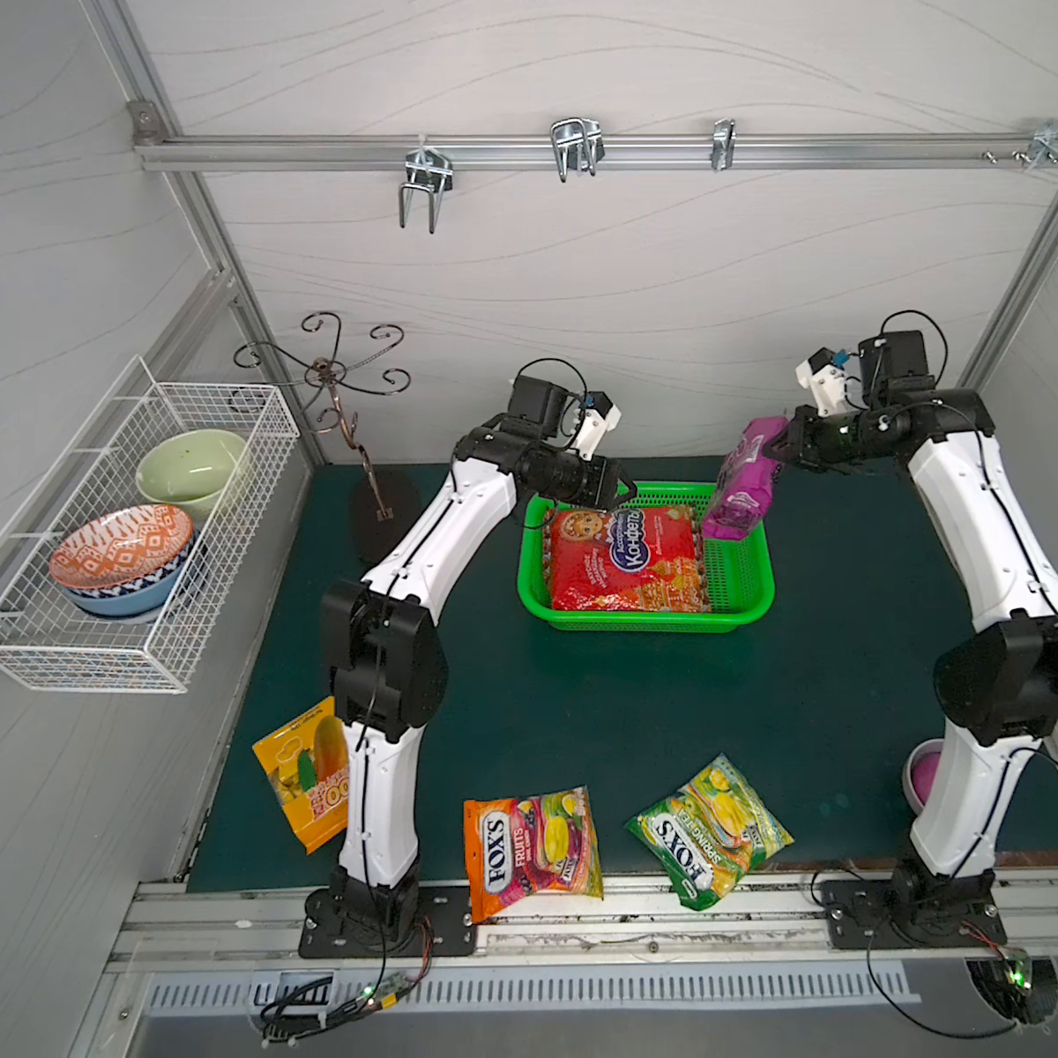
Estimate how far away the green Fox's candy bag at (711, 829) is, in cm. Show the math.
True size: about 14.8 cm
Opposite edges: (664, 866), (758, 792)
Size in pixels = sqrt((758 - 664)^2 + (866 - 792)^2) = 120 px
Focal length: about 640 px
Depth = focal length * true size / size in pixels = 640 * 14.8 / 120 = 78.9 cm
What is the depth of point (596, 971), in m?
0.725
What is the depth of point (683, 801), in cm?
81.5
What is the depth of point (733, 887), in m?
0.773
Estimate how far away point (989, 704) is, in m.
0.520
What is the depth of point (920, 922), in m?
0.684
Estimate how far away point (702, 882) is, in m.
0.757
